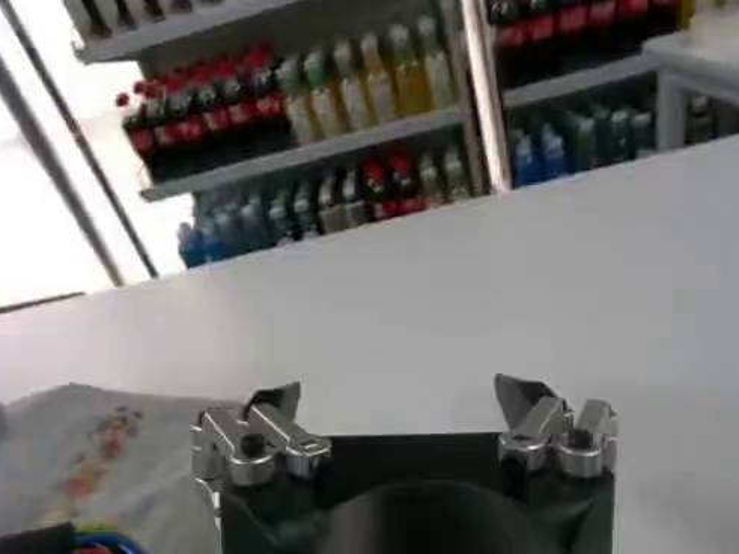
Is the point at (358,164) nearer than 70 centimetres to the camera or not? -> no
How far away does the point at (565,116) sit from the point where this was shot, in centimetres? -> 133.0 centimetres
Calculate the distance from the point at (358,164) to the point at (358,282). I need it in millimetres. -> 1078 millimetres
